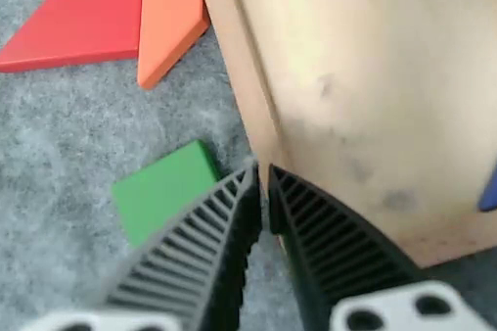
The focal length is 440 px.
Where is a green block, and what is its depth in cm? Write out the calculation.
Pixel: (151, 196)
Edges: (120, 218), (215, 166)
Apparent span = sqrt((215 - 120)**2 + (218 - 166)**2) = 108 px
Actual span ~ 3.6 cm
Depth = focal length * actual span / apparent span = 440 * 3.6 / 108 = 14.7 cm
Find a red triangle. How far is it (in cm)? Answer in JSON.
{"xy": [87, 23], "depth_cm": 17.0}
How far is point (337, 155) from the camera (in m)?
0.145
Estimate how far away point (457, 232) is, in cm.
13.3
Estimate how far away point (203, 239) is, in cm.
9.2
